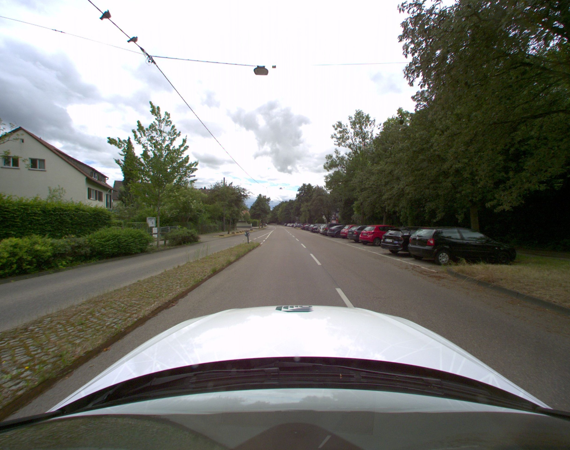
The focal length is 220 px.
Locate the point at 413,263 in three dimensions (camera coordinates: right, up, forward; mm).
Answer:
(5043, -1482, 8677)

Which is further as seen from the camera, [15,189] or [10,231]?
[15,189]

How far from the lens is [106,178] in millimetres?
37456

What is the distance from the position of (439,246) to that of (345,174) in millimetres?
21736

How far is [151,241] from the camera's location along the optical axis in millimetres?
12464

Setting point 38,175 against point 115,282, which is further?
point 38,175

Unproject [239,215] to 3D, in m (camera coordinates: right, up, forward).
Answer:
(-9.60, 2.03, 48.20)

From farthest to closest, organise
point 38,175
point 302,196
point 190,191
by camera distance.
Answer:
1. point 302,196
2. point 38,175
3. point 190,191

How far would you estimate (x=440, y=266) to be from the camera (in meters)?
7.15

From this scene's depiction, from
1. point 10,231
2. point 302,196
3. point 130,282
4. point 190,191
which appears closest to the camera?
point 130,282

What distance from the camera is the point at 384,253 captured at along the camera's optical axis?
11.8 m

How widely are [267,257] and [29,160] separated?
1291 inches

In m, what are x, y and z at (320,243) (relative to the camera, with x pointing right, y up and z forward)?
(2.82, -1.42, 17.30)

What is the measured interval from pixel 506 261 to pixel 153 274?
41.8 feet

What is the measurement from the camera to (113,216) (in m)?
14.8

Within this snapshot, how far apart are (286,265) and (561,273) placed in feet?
24.9

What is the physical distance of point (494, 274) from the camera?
5.57m

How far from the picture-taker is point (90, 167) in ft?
100

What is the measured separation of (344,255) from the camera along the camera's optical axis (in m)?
10.7

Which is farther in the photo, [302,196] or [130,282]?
[302,196]

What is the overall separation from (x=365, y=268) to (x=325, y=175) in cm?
2336

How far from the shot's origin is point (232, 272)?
23.5ft

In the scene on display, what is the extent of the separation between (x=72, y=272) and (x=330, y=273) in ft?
27.9
